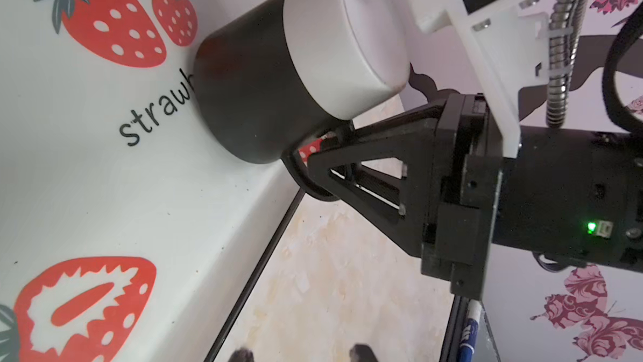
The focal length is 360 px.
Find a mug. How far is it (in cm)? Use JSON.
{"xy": [306, 62], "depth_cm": 17.7}
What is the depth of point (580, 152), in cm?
15.3
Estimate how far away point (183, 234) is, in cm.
19.7
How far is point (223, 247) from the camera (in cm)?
21.8
